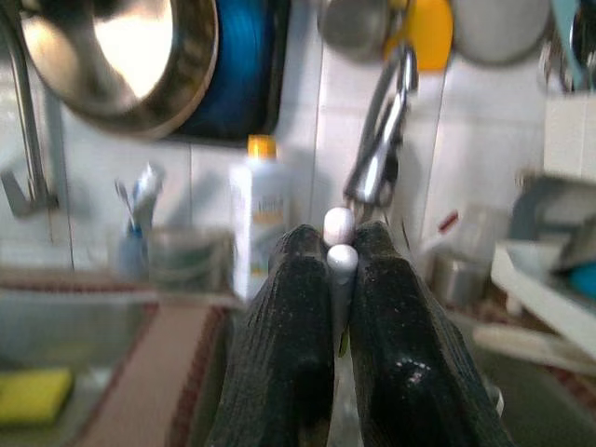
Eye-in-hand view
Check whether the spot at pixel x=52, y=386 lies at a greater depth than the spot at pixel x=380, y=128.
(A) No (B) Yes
B
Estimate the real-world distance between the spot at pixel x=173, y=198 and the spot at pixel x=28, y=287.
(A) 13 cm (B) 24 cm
B
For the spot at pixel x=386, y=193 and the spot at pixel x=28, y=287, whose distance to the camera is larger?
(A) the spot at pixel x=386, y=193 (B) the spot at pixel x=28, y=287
B
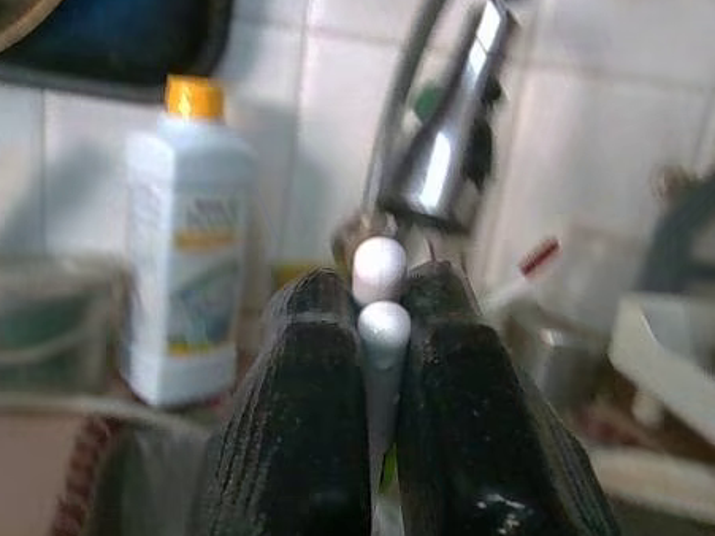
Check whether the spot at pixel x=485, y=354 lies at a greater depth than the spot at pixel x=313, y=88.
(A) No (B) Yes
A
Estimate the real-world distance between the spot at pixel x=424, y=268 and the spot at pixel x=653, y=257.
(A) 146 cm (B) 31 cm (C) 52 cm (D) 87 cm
C
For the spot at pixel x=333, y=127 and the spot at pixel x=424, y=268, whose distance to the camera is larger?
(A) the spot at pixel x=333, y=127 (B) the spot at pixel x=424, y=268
A
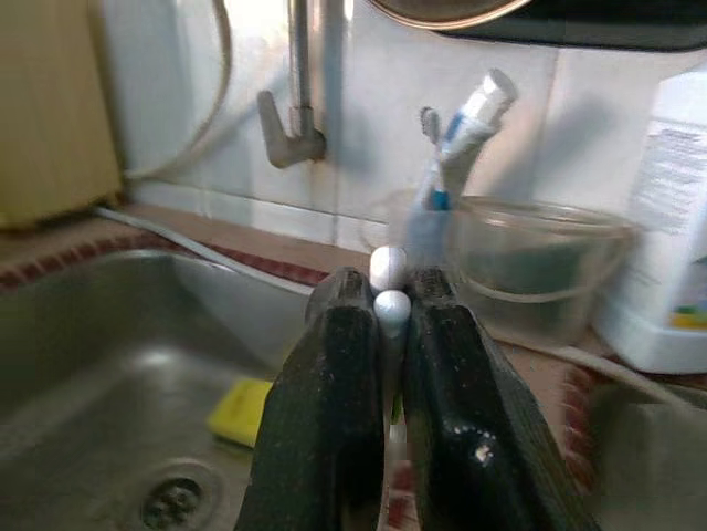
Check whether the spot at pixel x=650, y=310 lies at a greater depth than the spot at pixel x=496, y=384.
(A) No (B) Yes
B
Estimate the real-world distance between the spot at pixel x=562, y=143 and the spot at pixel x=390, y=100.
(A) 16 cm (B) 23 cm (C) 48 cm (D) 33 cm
A
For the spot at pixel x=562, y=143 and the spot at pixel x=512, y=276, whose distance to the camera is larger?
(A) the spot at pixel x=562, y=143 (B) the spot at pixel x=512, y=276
A
